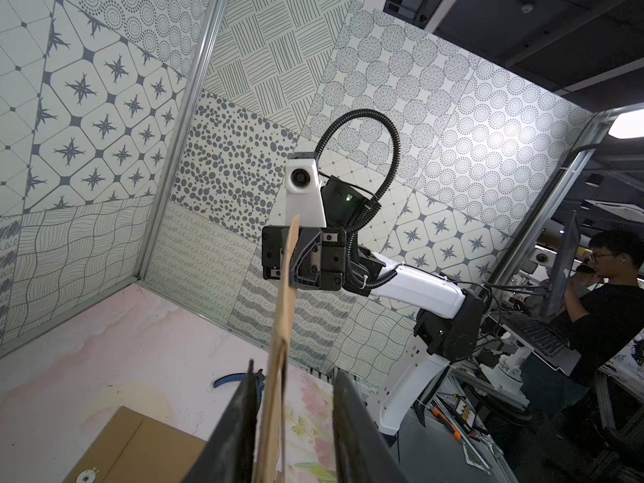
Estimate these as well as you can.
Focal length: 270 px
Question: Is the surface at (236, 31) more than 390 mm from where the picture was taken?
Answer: yes

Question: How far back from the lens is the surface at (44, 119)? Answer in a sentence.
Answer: The z-distance from the camera to the surface at (44, 119) is 40.6 cm.

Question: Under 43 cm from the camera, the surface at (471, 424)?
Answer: no

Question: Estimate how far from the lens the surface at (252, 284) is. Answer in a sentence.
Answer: The surface at (252, 284) lies at roughly 88.4 cm from the camera.

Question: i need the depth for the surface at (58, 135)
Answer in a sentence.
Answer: The surface at (58, 135) appears at a camera distance of 43.8 cm.

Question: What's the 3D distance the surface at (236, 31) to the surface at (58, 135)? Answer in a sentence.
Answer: The direct distance between the surface at (236, 31) and the surface at (58, 135) works out to 52.1 cm.

